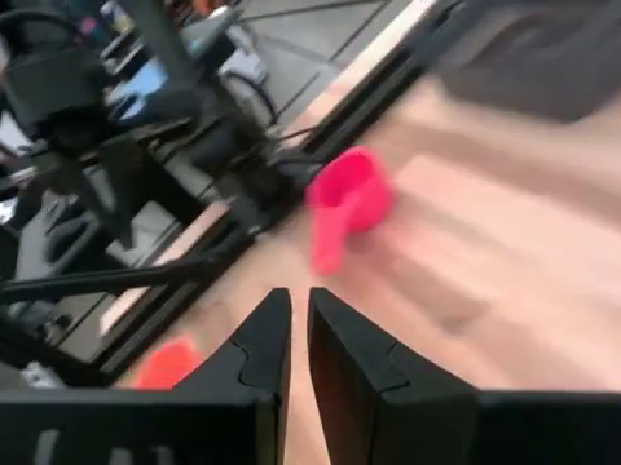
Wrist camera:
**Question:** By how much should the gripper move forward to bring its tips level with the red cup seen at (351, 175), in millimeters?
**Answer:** 351 millimeters.

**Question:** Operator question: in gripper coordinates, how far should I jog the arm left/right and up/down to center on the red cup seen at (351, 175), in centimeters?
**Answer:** 9.2 centimeters right / 4.2 centimeters down.

